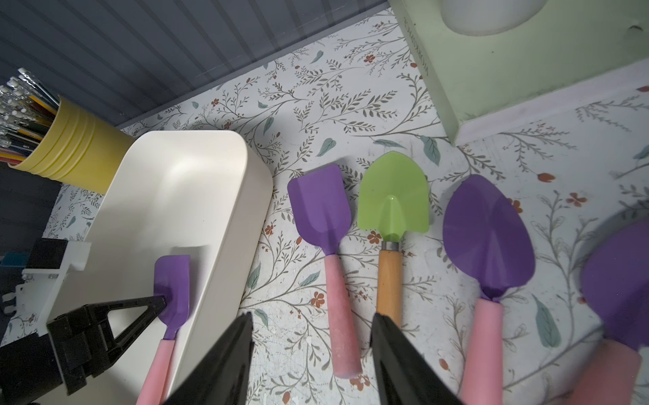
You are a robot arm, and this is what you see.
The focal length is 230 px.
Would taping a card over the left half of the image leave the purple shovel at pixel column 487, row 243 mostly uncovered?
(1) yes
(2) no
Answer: (1)
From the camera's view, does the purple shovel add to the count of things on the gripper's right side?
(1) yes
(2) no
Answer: (1)
